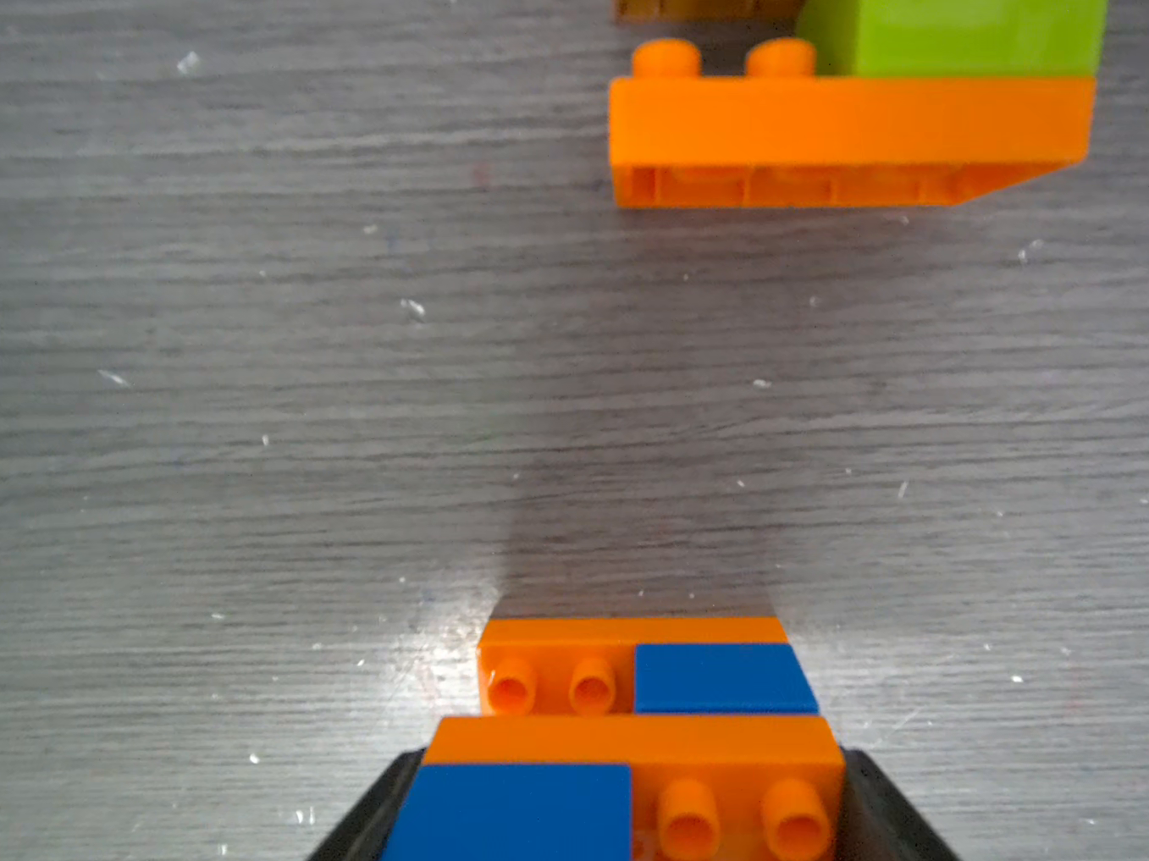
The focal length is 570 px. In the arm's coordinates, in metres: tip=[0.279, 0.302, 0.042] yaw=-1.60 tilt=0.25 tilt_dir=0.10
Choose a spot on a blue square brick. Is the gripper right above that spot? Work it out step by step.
Blue square brick: pixel (499, 829)
Going straight down, the gripper lands at: (650, 777)
Gap right in the image ≈ -0.019 m
Gap up in the image ≈ 0.008 m (as if seen from straight overhead; perspective puts the point's pixel below the landing spot)
Image right, in the arm's axes = (cos(yaw), sin(yaw)) = (cos(-1.60), sin(-1.60)) = (-0.029, -1.000)
Image up, in the arm's axes = (-sin(yaw), cos(yaw)) = (1.000, -0.029)
Move = gap right × image right + gap up × image up = -0.019 × (-0.029, -1.000) + 0.008 × (1.000, -0.029) = (0.009, 0.019) m
New position = tip + move = (0.279, 0.302) + (0.009, 0.019) = (0.288, 0.321) m
Distance to move = √(0.009² + 0.019²) = 0.021 m
Lined up (within 0.02 m)? 0.021 ≥ 0.02, so no
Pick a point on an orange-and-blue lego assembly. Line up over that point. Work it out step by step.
Orange-and-blue lego assembly: pixel (651, 812)
Going straight down, the gripper lands at: (650, 777)
Gap right in the image ≈ 0.001 m
Gap up in the image ≈ 0.003 m
Image right, in the arm's axes = (cos(yaw), sin(yaw)) = (cos(-1.60), sin(-1.60)) = (-0.029, -1.000)
Image up, in the arm's axes = (-sin(yaw), cos(yaw)) = (1.000, -0.029)
Move = gap right × image right + gap up × image up = 0.001 × (-0.029, -1.000) + 0.003 × (1.000, -0.029) = (0.003, -0.001) m
New position = tip + move = (0.279, 0.302) + (0.003, -0.001) = (0.282, 0.301) m
Distance to move = √(0.003² + (-0.001)²) = 0.003 m
Lined up before moving (within 0.02 m)? 0.003 < 0.02, so yes
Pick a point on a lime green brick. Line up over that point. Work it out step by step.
Lime green brick: pixel (911, 8)
Going straight down, the gripper lands at: (650, 777)
Gap right in the image ≈ 0.033 m
Gap up in the image ≈ 0.105 m
Image right, in the arm's axes = (cos(yaw), sin(yaw)) = (cos(-1.60), sin(-1.60)) = (-0.029, -1.000)
Image up, in the arm's axes = (-sin(yaw), cos(yaw)) = (1.000, -0.029)
Move = gap right × image right + gap up × image up = 0.033 × (-0.029, -1.000) + 0.105 × (1.000, -0.029) = (0.104, -0.036) m
New position = tip + move = (0.279, 0.302) + (0.104, -0.036) = (0.383, 0.266) m
Distance to move = √(0.104² + (-0.036)²) = 0.110 m
Lined up before moving (within 0.02 m)? 0.110 ≥ 0.02, so no
